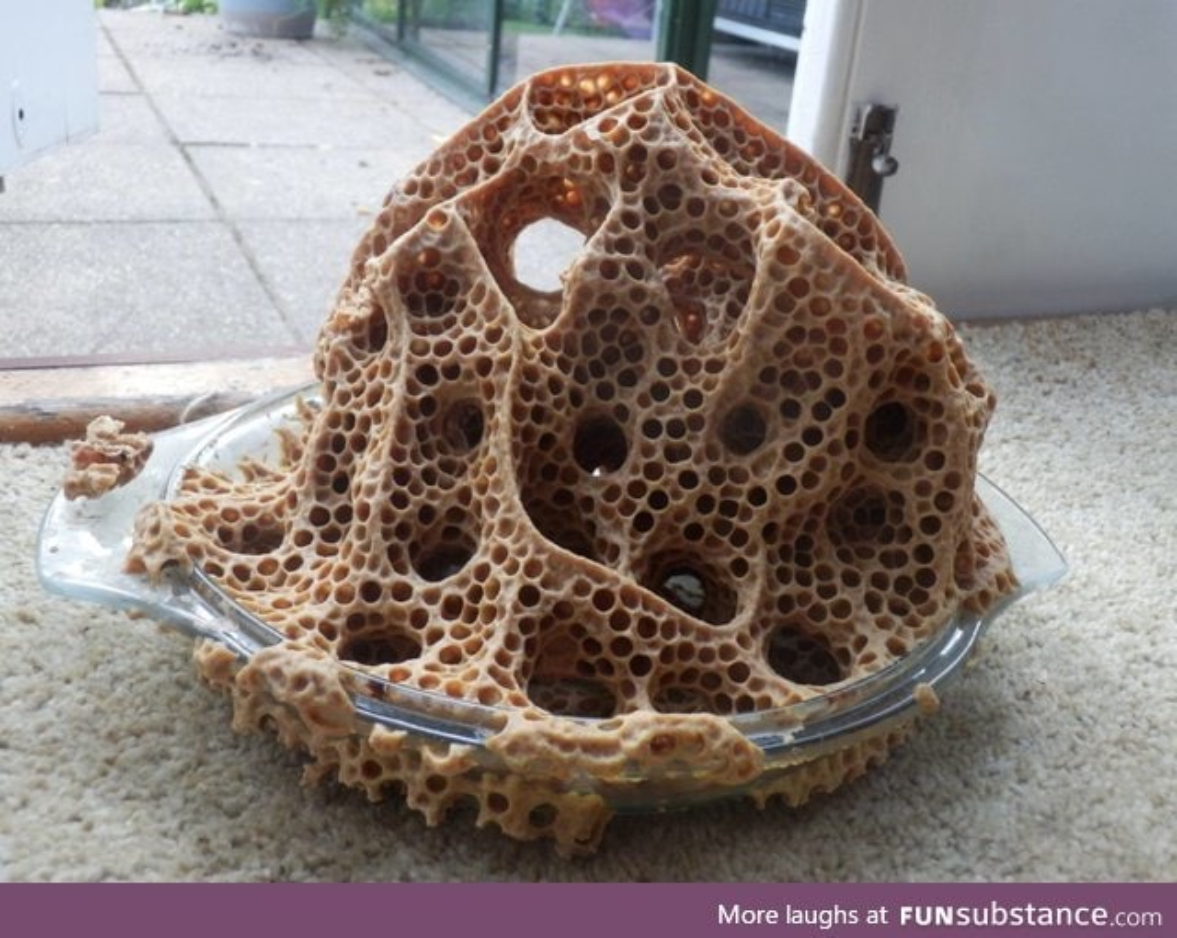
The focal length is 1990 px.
Query: Edge to edge, how wide is the metal door latch at pixel [872, 151]?
Result: About 2.3 cm
Query: How long would the metal door latch at pixel [872, 151] be if I held it up to a ruler?
Result: About 4.7 cm
Query: Does the honeycomb nest at pixel [600, 469] have a width larger than 50 cm?
Result: No
Query: Depth-wise, which is further back, the clear glass dish at pixel [434, 716] or the metal door latch at pixel [872, 151]?
Result: The metal door latch
